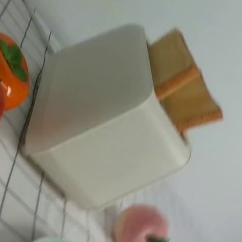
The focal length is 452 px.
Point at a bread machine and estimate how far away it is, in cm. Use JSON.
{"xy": [100, 114], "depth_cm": 46.6}
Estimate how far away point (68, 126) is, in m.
0.47
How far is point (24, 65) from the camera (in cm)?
46.0
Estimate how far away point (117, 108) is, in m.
0.46
